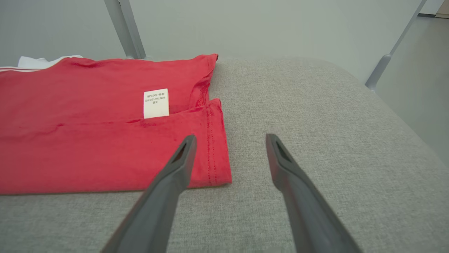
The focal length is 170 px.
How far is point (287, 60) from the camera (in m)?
0.349
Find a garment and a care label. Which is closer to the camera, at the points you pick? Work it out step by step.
Garment: at (81, 145), depth ≈ 16.8 cm
Care label: at (155, 97), depth ≈ 18.9 cm
Comparison: 16.8 < 18.9
Closer to the camera: garment
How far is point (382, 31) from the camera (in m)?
0.618
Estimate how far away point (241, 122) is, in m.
0.204
